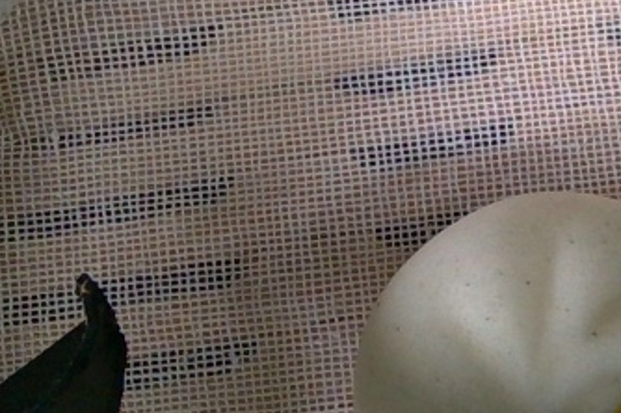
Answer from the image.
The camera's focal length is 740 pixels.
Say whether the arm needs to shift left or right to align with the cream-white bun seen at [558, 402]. right
